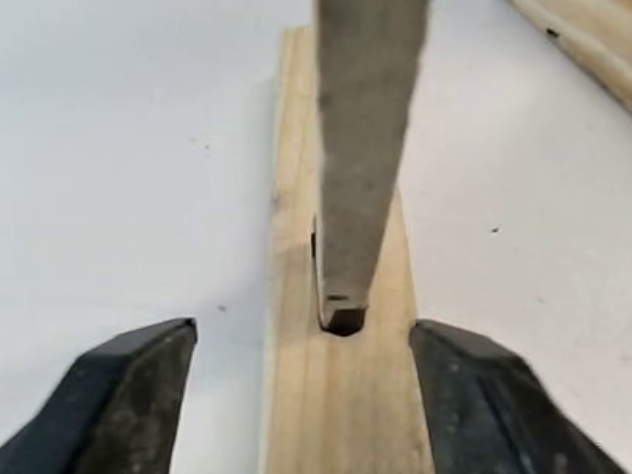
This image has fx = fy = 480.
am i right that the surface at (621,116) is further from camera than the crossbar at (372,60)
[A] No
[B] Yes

[B]

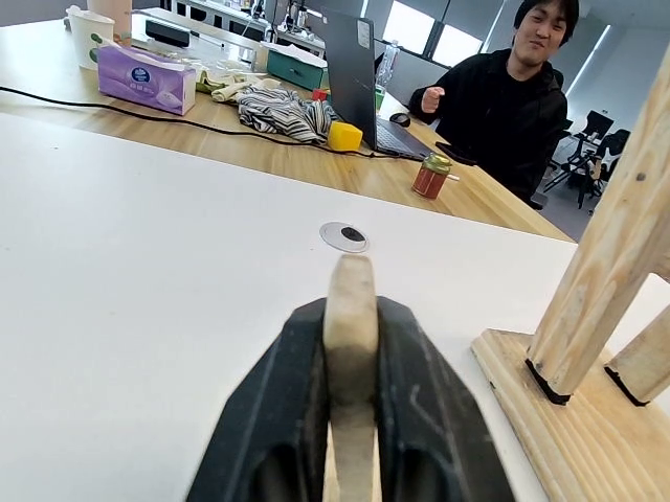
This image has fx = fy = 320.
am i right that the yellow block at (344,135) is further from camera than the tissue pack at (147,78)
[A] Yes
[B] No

[A]

